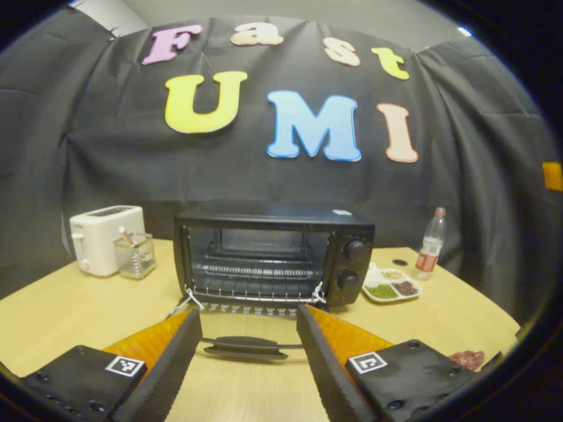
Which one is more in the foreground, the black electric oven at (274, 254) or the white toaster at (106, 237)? The white toaster.
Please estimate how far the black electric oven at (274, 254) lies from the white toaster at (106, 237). 0.447 m.
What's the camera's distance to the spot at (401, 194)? 0.816 m.
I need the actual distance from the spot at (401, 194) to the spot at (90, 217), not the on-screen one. 1.098 m.
